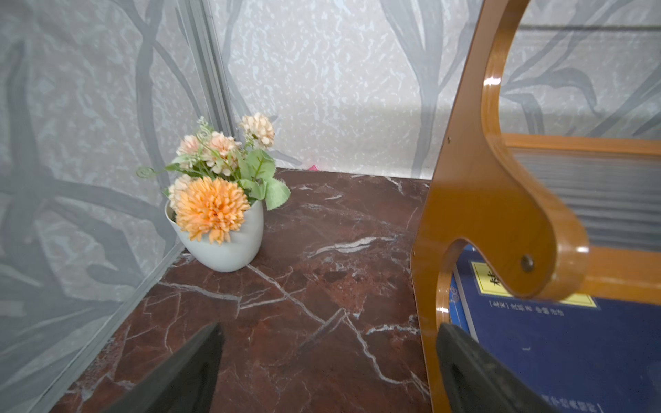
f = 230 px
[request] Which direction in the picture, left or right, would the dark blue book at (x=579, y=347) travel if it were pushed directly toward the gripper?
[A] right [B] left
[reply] [B] left
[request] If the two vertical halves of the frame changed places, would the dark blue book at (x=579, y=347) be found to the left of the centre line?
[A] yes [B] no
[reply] [A] yes
